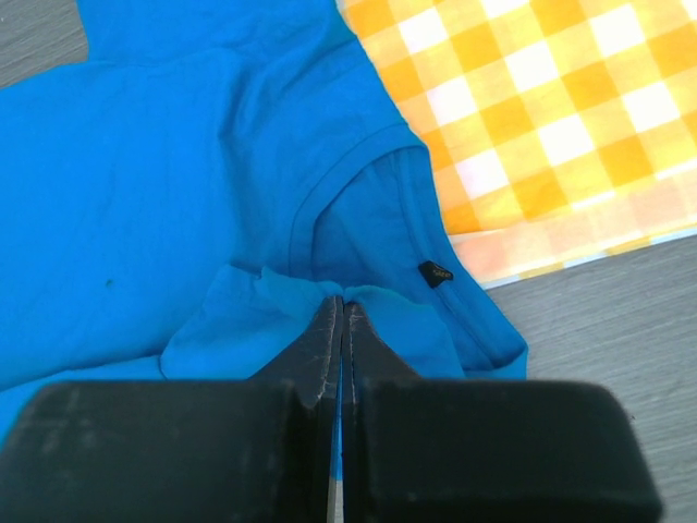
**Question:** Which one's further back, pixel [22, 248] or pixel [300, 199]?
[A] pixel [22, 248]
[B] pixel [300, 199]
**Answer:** [A]

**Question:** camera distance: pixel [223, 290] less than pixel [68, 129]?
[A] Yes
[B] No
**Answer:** [A]

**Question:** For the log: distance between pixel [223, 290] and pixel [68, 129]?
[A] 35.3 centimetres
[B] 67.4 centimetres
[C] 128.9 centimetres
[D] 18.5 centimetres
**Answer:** [D]

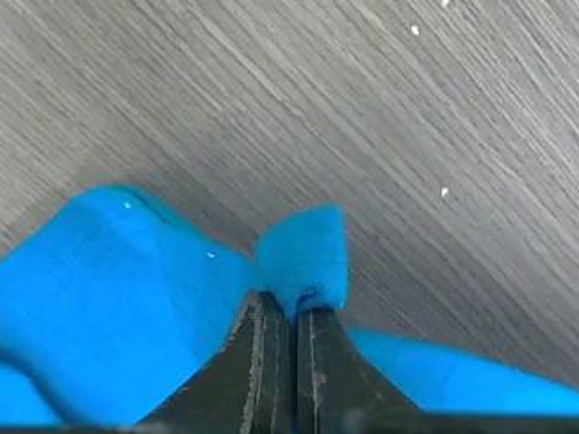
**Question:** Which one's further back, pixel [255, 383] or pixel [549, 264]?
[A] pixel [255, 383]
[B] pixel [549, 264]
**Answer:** [B]

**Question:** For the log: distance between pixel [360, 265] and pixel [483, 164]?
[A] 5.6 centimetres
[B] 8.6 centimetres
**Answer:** [A]

